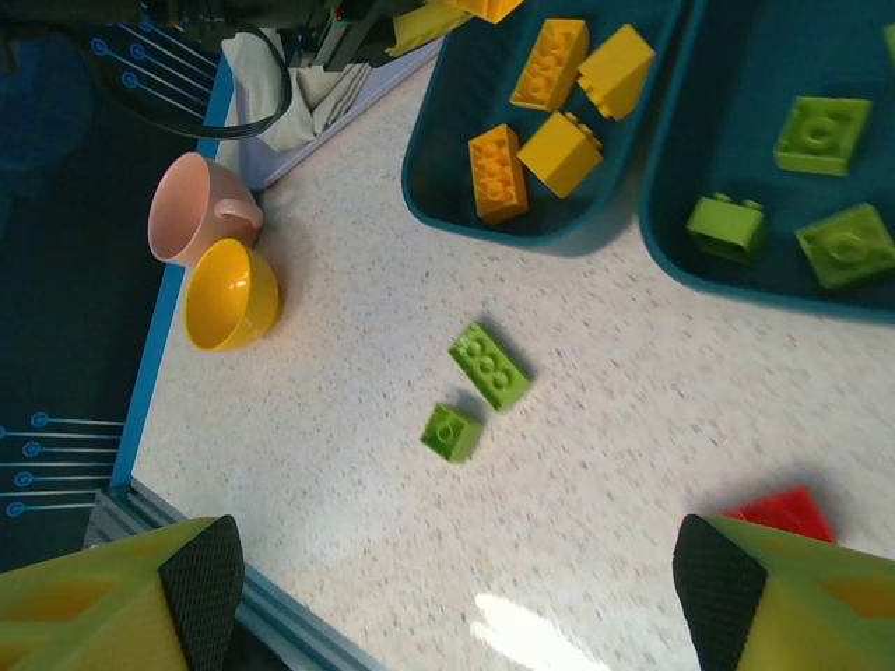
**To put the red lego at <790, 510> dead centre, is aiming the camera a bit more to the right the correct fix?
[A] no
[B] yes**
B

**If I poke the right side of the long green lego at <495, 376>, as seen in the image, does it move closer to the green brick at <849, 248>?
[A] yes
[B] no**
B

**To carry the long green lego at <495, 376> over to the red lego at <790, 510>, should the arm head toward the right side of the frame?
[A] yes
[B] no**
A

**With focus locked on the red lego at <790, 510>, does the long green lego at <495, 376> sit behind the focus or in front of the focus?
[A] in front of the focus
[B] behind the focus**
B

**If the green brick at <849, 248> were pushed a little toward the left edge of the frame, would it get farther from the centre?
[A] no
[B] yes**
A

